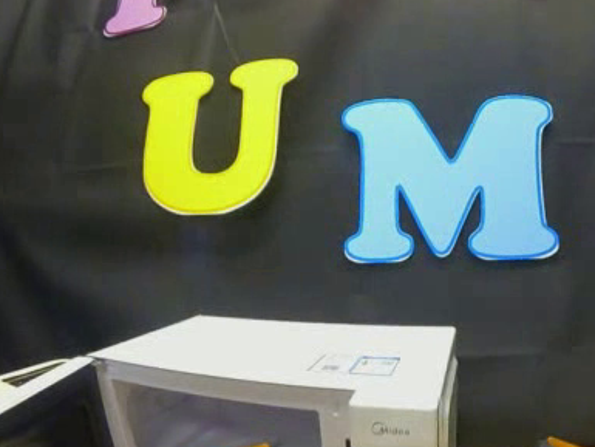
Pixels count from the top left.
1. Depth to pixel (181, 212), please. Report lengths in cm. Answer in JSON.
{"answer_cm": 89.4}
2. If you measured from the camera, how much farther would pixel (132, 79) be than pixel (88, 418), in cm? Answer in JSON.
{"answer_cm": 47.8}
3. Which would the camera see as farther away: pixel (90, 234) or pixel (581, 350)? Answer in JSON.
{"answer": "pixel (90, 234)"}
4. Report the depth value at pixel (345, 98). Report lengths in cm. Answer in JSON.
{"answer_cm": 82.8}
5. Range to pixel (489, 260), in cm? Answer in JSON.
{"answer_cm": 72.2}
6. how far pixel (90, 234) from pixel (489, 260)
Report lengths in cm. Answer in JSON.
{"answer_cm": 76.2}
